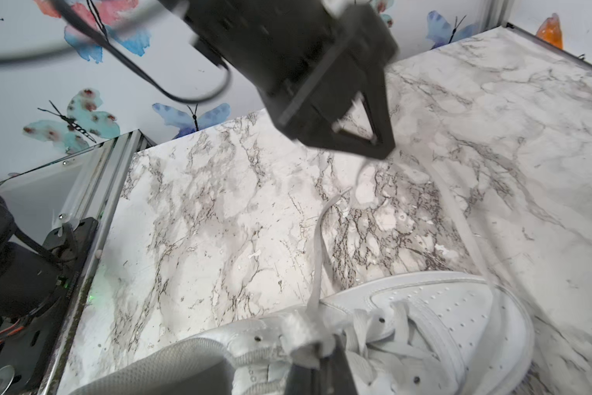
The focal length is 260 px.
Input: The shoe at (435, 331) — how far ahead of the fingertips along the approach axis?
Output: 48 mm ahead.
Input: aim check on the shoe at (435, 331), tolerance 50 mm
Output: No
